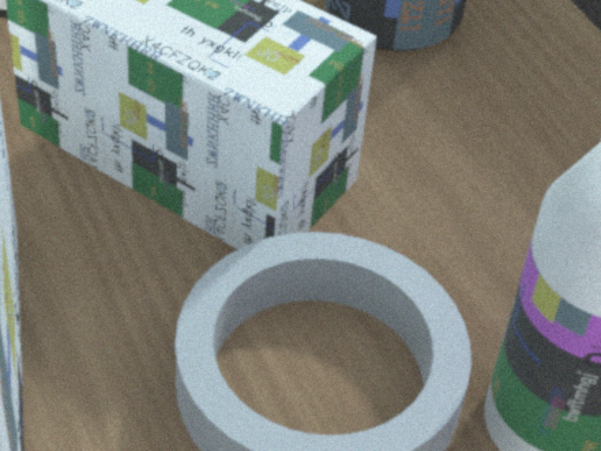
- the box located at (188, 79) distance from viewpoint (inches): 18.8
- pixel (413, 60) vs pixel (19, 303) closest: pixel (19, 303)
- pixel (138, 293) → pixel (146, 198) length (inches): 2.0
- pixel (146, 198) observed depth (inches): 21.3
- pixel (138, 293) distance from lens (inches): 20.0
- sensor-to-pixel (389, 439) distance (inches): 17.4
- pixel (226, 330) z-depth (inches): 19.4
